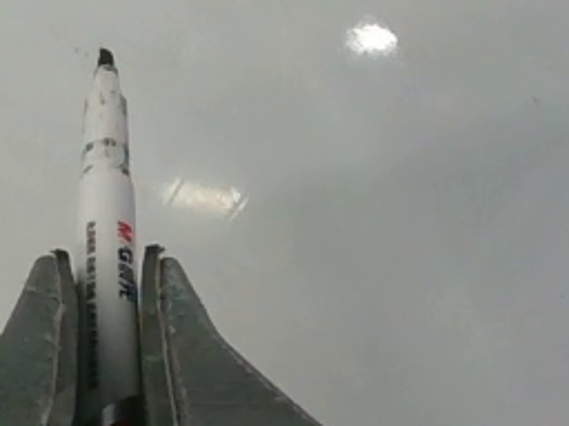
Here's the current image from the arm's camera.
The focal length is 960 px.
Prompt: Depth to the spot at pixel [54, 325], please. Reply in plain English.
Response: Maybe 105 mm.

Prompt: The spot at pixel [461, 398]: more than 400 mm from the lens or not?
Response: No

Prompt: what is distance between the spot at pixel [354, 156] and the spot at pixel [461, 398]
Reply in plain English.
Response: Looks like 72 mm.

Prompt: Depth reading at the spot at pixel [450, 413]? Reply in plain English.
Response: Somewhere near 271 mm.

